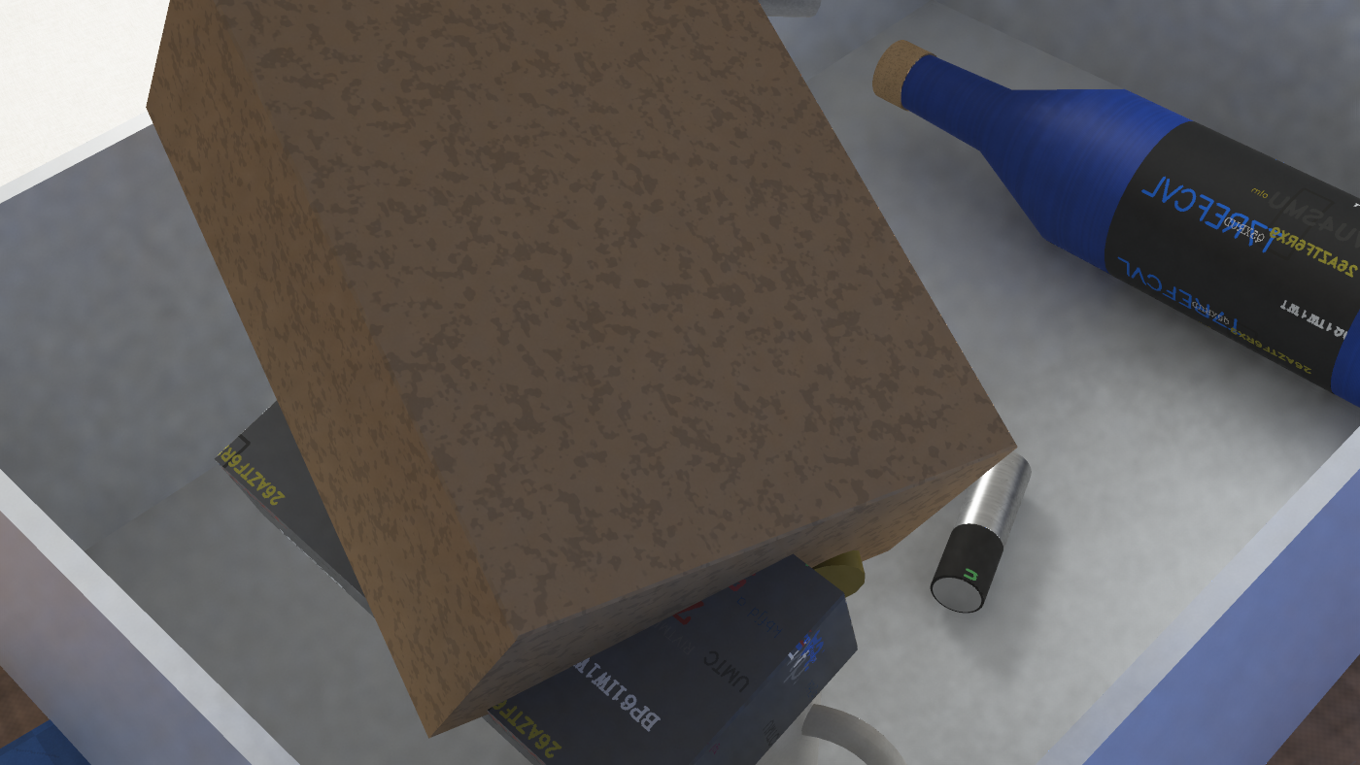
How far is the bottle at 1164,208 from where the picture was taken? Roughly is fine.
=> 73 cm
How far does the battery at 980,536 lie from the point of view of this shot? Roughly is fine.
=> 66 cm
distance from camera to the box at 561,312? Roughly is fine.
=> 45 cm
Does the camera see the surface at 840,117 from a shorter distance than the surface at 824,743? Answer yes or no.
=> no
